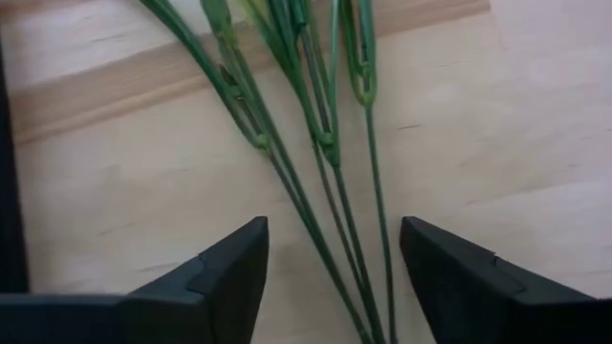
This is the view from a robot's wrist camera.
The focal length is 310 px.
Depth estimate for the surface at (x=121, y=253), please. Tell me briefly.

About 0.129 metres.

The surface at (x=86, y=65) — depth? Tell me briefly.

0.136 metres from the camera.

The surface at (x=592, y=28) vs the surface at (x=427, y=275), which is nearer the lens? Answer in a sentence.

The surface at (x=427, y=275) sits closer.

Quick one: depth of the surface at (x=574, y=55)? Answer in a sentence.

The depth is 0.108 metres.

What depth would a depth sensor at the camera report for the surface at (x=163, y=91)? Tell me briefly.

Around 0.130 metres.

